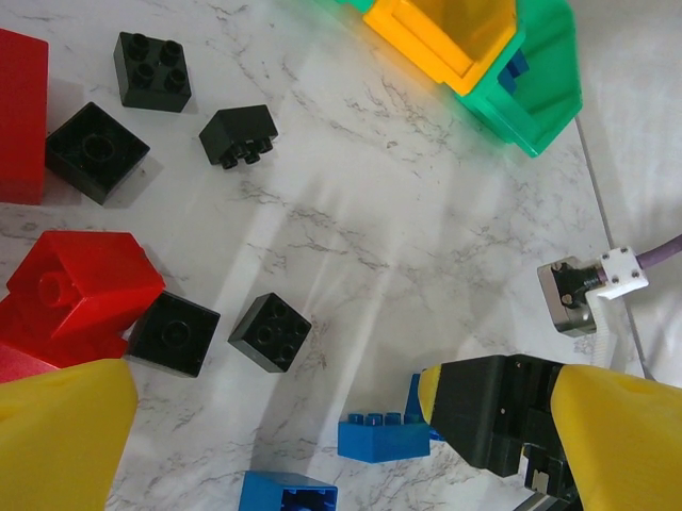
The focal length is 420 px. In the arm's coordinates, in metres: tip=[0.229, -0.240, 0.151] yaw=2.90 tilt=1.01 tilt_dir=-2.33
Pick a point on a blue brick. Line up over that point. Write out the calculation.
Blue brick: at (266, 490)
Going straight down, the gripper lands at: (163, 383)
Error right in the picture ≈ 0.044 m
Error up in the picture ≈ -0.047 m
Picture right, in the arm's axes = (cos(yaw), sin(yaw)) = (cos(2.90), sin(2.90)) = (-0.971, 0.239)
Picture up, in the arm's axes = (-sin(yaw), cos(yaw)) = (-0.239, -0.971)
Move = error right · picture right + error up · picture up = 0.044 · (-0.971, 0.239) + (-0.047) · (-0.239, -0.971) = (-0.031, 0.056) m
Target = tip + move = (0.229, -0.240) + (-0.031, 0.056) = (0.198, -0.184) m
Distance to move = √((-0.031)² + 0.056²) = 0.064 m
Already lined up (within 0.02 m)? 0.064 ≥ 0.02, so no
